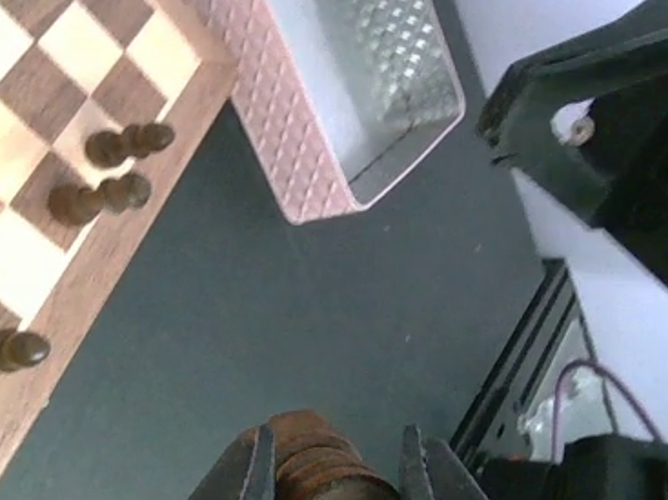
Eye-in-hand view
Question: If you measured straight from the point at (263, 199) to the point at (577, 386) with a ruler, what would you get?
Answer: It comes to 47.3 cm.

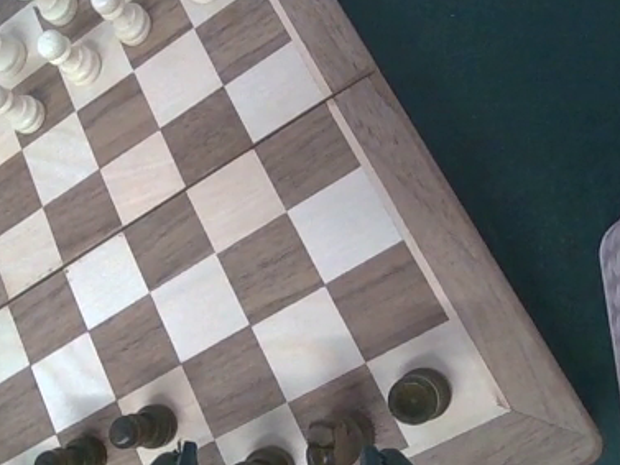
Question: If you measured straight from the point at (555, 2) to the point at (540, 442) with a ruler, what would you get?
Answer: It comes to 15.5 cm.

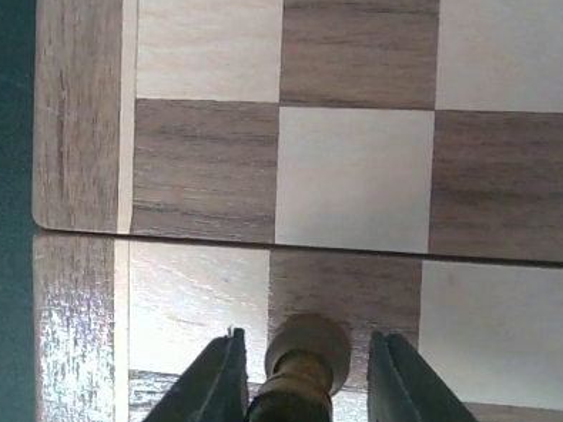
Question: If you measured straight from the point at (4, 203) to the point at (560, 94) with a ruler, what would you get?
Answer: It comes to 13.8 cm.

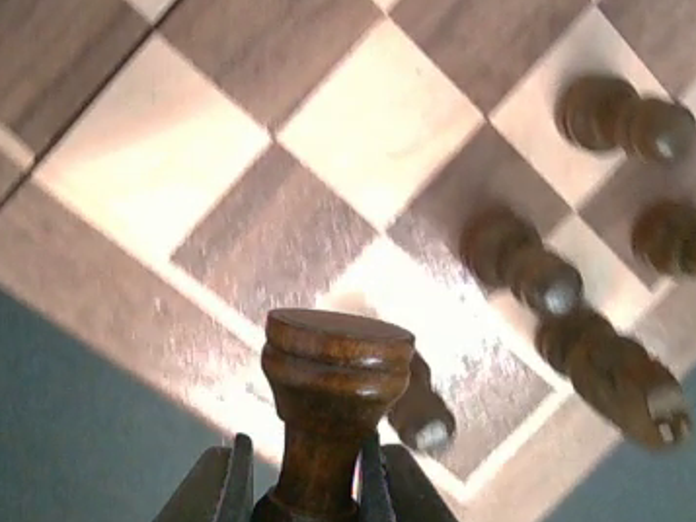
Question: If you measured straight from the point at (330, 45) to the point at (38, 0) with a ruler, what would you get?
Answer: It comes to 5.1 cm.

